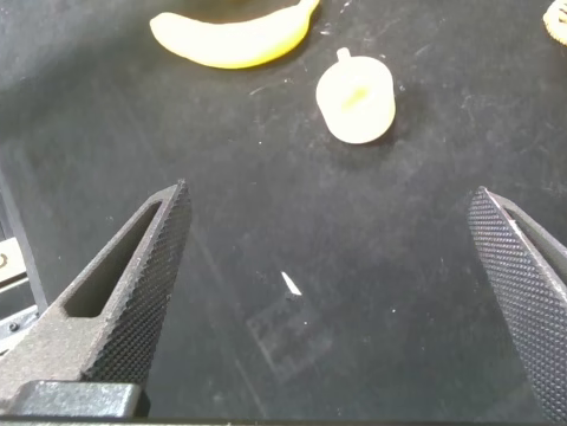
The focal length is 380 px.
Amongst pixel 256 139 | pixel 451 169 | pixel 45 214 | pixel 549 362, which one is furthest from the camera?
pixel 45 214

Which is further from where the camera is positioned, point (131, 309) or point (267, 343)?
point (267, 343)

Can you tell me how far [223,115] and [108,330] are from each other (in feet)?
0.99

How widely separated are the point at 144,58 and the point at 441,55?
309 millimetres

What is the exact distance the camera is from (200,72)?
39.2cm

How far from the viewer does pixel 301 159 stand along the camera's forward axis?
31.5 centimetres

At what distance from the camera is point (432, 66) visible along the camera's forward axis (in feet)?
0.99

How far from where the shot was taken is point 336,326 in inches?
10.16

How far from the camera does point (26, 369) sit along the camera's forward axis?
0.07 metres

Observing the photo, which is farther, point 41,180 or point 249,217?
point 41,180

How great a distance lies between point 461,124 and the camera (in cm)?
27.7

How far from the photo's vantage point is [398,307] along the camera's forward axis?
248 mm

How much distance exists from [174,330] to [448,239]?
0.21 meters

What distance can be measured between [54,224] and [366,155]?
310 mm

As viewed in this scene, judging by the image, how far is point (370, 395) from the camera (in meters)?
0.23

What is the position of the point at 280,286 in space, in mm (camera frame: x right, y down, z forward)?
(-2, 54, 282)

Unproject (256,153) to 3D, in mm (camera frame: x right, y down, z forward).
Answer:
(-22, -51, 332)

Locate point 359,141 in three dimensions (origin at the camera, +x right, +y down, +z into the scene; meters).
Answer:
(0.060, -0.056, 0.297)

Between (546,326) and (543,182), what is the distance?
198mm

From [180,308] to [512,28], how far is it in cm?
33.9

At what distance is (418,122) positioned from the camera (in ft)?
0.95

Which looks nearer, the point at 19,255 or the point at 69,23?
the point at 19,255

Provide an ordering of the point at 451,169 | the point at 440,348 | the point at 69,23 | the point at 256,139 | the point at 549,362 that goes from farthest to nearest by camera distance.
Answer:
the point at 69,23 > the point at 256,139 > the point at 451,169 > the point at 440,348 > the point at 549,362
